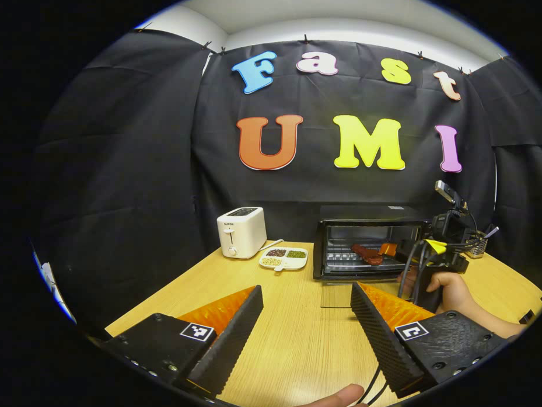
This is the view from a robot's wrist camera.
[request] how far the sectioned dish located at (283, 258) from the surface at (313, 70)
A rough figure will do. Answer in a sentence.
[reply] Measured point to point, the sectioned dish located at (283, 258) and the surface at (313, 70) are 41 inches apart.
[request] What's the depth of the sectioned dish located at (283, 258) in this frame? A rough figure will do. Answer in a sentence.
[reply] The depth of the sectioned dish located at (283, 258) is 24 inches.
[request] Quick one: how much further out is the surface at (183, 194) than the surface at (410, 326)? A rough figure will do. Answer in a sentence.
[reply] Seen from the camera, the surface at (183, 194) lies further off than the surface at (410, 326) by about 30 inches.
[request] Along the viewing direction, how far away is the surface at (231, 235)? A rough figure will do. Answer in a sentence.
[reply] The distance from the camera to the surface at (231, 235) is 24 inches.
